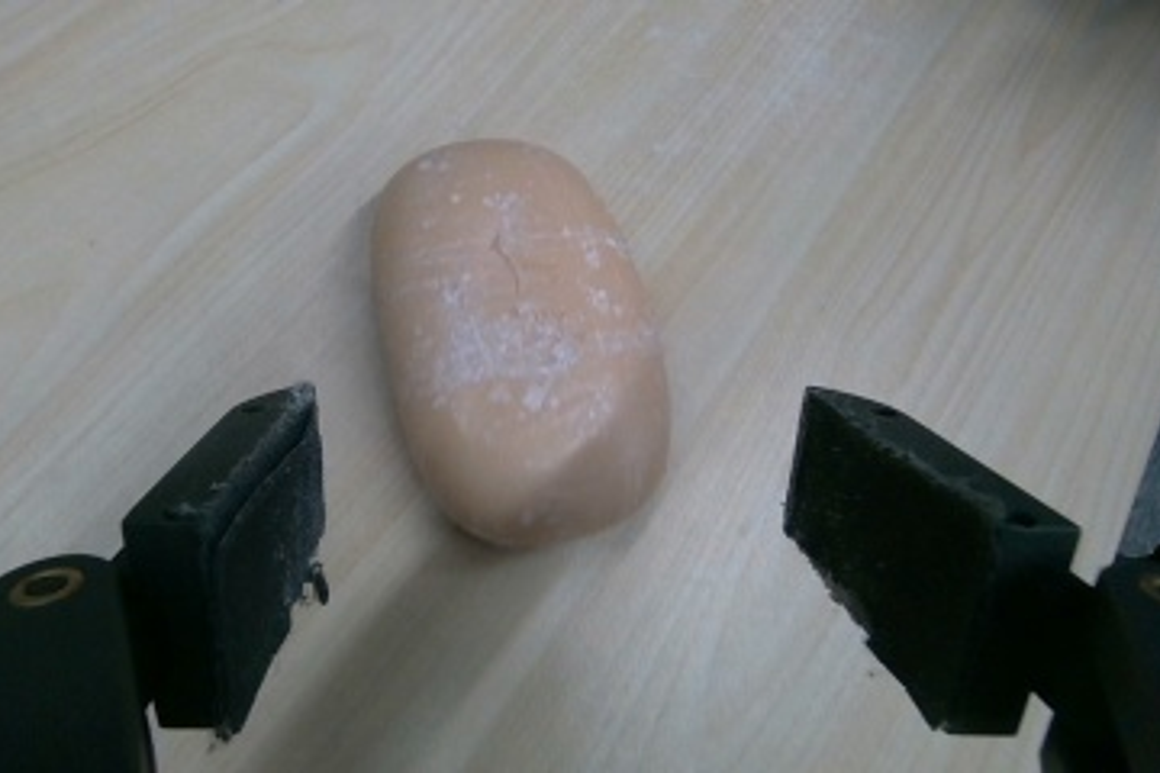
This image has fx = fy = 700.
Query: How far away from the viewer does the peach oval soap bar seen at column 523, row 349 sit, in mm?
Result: 133 millimetres or so.
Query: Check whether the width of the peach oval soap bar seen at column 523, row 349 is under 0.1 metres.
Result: Yes
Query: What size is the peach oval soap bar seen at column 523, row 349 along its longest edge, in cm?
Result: Somewhere around 8.6 centimetres.
